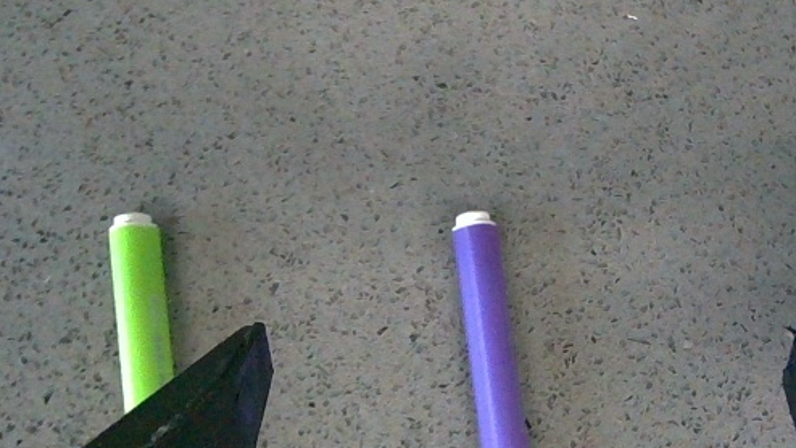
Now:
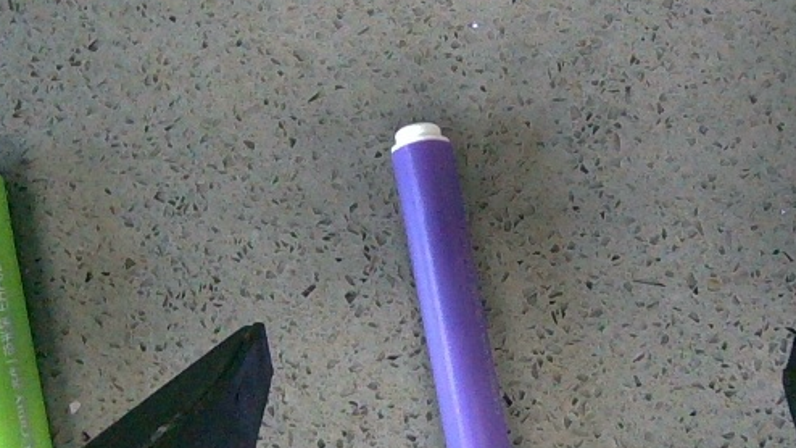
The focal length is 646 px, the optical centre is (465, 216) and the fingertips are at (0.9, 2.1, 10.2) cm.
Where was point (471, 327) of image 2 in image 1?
[506, 361]
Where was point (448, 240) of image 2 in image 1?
[493, 298]
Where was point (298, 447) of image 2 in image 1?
out of view
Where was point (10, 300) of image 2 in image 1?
[161, 321]
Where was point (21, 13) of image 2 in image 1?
[181, 108]
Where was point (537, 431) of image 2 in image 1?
out of view
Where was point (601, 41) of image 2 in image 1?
[610, 157]
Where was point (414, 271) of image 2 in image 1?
[465, 319]
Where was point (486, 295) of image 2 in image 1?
[516, 342]
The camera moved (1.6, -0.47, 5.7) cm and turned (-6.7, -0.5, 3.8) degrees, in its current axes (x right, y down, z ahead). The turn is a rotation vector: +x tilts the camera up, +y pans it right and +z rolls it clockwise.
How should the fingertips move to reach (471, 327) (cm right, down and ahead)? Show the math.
Same point in image 1: (506, 361)
Lens distortion: small
Without the rotation = (506, 361) rotated by (6.7, 0.5, -3.8) degrees = (518, 280)
Disparity in x = 518 - 471 = 47 px
Pixels from centre = 518 - 465 = 53 px
Depth = (focal length * move right - pixels from centre * move ahead) / disparity = (646 * 1.6 - 53 * 5.7) / 47 = (1033.6 - 302.1) / 47 = 731.5 / 47 = 15.6 cm
Right of the camera = (x - centre x) * depth / focal length = (471 - 465) * 15.6 / 646 = 0.1 cm
Down from the camera = (y - centre y) * depth / focal length = (327 - 216) * 15.6 / 646 = 2.7 cm
From the fingertips = (right, down, depth) - fingertips = (0.1, 2.7, 15.6) - (0.9, 2.1, 10.2) = (-0.8, 0.6, 5.4) cm
If I closed now, would that point be between the fingertips? no
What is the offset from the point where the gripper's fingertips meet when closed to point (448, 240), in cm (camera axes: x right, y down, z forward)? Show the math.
Same point in image 1: (493, 298)
Lens distortion: small
Without the rotation = (493, 298) rotated by (6.7, 0.5, -3.8) degrees = (501, 220)
Disparity in x = 501 - 448 = 53 px
Pixels from centre = 501 - 465 = 36 px
Depth = (focal length * move right - pixels from centre * move ahead) / disparity = (646 * 1.6 - 36 * 5.7) / 53 = (1033.6 - 205.2) / 53 = 828.4 / 53 = 15.6 cm
Right of the camera = (x - centre x) * depth / focal length = (448 - 465) * 15.6 / 646 = -0.4 cm
Down from the camera = (y - centre y) * depth / focal length = (240 - 216) * 15.6 / 646 = 0.6 cm
From the fingertips = (right, down, depth) - fingertips = (-0.4, 0.6, 15.6) - (0.9, 2.1, 10.2) = (-1.3, -1.5, 5.4) cm
If I closed now, would that point be between the fingertips? no
